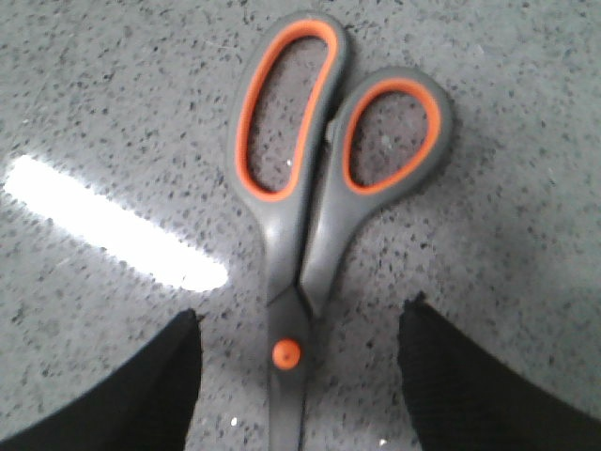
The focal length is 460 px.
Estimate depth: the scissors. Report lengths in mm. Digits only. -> 167
